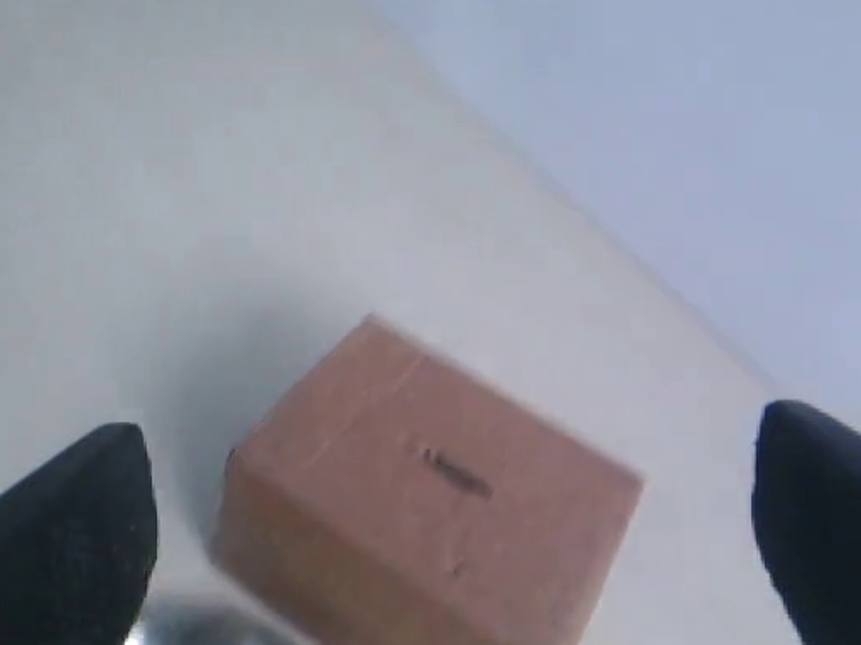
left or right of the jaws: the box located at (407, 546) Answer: left
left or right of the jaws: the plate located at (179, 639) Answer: left
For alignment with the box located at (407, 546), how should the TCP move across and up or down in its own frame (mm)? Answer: 14 to the left / 216 down
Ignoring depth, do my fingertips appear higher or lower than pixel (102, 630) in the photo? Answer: higher
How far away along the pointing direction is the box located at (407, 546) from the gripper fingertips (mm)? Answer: 239
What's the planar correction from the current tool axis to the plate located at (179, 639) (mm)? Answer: 140 to the left / 291 down
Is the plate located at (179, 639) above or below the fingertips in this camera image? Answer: below
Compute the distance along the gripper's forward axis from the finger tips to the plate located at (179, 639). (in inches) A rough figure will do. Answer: 10
